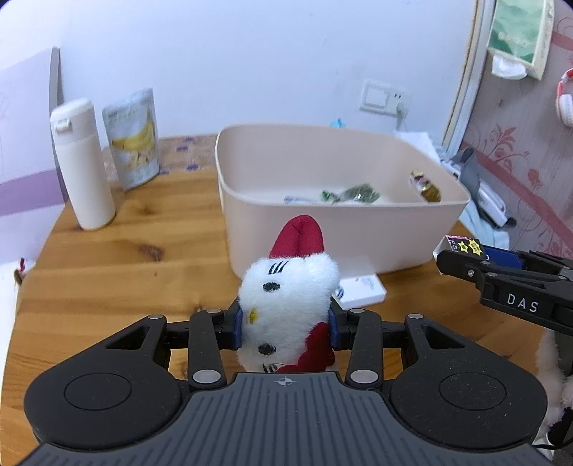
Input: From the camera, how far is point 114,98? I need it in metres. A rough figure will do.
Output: 0.46
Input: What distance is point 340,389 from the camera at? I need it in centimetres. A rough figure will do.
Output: 6
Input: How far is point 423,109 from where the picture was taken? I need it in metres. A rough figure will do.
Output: 0.70
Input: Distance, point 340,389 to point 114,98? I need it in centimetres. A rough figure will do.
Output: 67
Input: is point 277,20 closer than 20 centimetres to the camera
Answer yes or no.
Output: No.
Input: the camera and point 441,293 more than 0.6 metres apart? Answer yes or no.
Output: No.
